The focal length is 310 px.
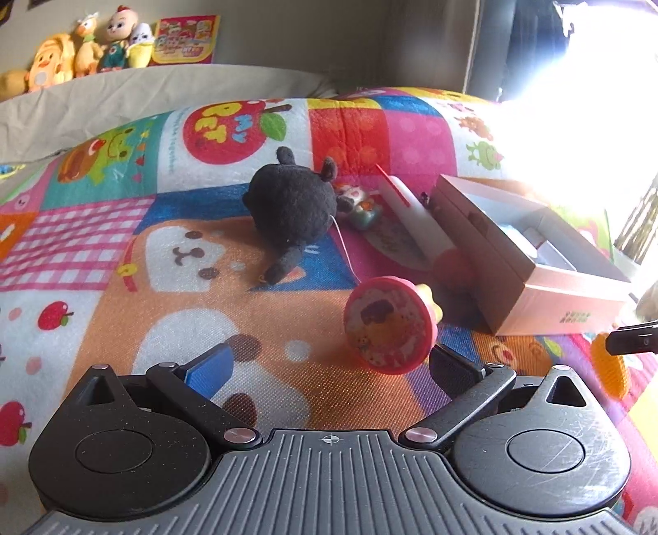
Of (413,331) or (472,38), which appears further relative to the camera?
(472,38)

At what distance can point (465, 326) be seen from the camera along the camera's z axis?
0.223m

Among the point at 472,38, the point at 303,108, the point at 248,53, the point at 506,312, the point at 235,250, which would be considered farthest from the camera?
the point at 248,53

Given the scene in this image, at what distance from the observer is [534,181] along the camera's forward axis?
417mm

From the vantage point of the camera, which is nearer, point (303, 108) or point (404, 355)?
point (404, 355)

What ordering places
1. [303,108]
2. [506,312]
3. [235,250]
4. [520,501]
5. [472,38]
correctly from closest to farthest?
[520,501] → [506,312] → [235,250] → [303,108] → [472,38]

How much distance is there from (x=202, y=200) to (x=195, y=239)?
9.2cm

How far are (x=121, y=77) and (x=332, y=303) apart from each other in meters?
1.084

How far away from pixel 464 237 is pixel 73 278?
0.351 m

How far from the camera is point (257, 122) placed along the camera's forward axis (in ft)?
1.149

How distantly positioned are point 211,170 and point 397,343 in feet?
1.023

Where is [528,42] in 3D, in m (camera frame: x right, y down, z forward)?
(1.046, -1.204, 1.016)

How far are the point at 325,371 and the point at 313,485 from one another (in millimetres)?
123

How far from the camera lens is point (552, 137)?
49.2cm

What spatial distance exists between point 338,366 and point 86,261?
0.748 ft

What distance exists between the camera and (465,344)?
0.206 meters

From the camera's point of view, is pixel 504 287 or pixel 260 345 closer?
pixel 260 345

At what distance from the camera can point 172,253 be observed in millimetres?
237

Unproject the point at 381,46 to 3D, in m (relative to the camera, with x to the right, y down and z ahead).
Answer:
(0.197, -0.873, 0.950)

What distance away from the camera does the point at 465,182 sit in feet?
1.131

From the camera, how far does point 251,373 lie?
0.158 m

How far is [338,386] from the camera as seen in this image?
0.162m

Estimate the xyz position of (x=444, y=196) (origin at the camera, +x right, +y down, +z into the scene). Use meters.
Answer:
(0.129, -0.084, 0.322)
